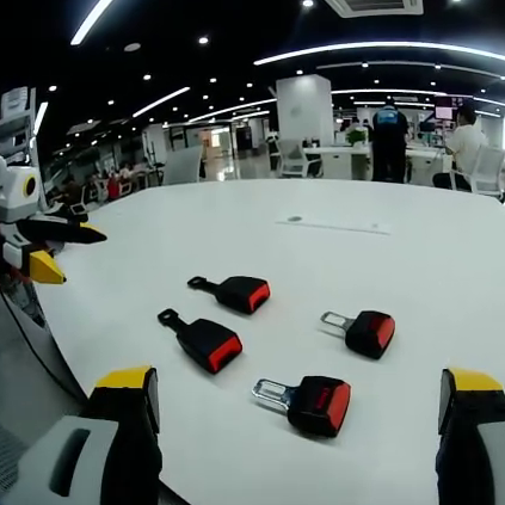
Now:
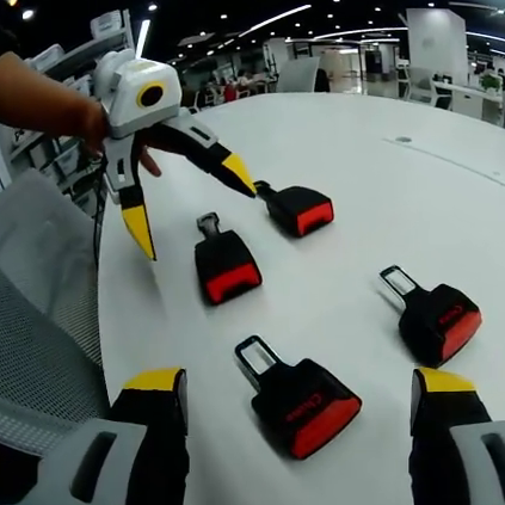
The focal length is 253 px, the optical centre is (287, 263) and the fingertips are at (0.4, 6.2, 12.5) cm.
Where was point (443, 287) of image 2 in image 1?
[363, 312]
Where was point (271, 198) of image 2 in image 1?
[216, 289]
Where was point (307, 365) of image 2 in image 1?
[308, 379]
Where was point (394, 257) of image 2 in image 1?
[323, 307]
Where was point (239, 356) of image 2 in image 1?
[259, 394]
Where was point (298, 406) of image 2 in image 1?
[319, 398]
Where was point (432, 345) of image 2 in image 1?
[372, 342]
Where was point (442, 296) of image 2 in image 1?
[365, 317]
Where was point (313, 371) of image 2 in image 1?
[314, 380]
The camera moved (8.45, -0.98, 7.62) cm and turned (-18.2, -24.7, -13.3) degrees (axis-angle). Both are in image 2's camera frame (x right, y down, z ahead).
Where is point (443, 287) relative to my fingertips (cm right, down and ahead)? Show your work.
Match in image 1: (363, 312)
Lens distortion: too large to triangulate
Depth ≈ 15.9 cm
Right of the camera ≈ 11.4 cm
Down from the camera ≈ 1.8 cm
From the fingertips = (right, down, depth) - fingertips = (11.4, 1.8, 15.9) - (0.4, 6.2, 12.5) = (11.0, -4.4, 3.4) cm
Between the fingers? no
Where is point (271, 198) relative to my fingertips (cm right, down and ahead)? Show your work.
Match in image 1: (216, 289)
Lens distortion: small
With the camera's turn undone = (216, 289) rotated by (18.2, 24.7, 13.3) degrees = (332, 203)
Parallax in x = 332 - 271 = 61 px
Pixels from centre = 332 - 287 = 45 px
Depth = (focal length · move right - pixels from centre · move ahead) / parallax = (253 · 8.45 - 45 · 7.62) / 61 = (2137.85 - 342.9) / 61 = 1794.95 / 61 = 29.4 cm
Right of the camera = (x - centre x) · depth / focal length = (271 - 287) · 29.4 / 253 = -1.9 cm
Down from the camera = (y - centre y) · depth / focal length = (198 - 263) · 29.4 / 253 = -7.6 cm
From the fingertips = (right, down, depth) - fingertips = (-1.9, -7.6, 29.4) - (0.4, 6.2, 12.5) = (-2.3, -13.8, 16.9) cm
Between the fingers? no
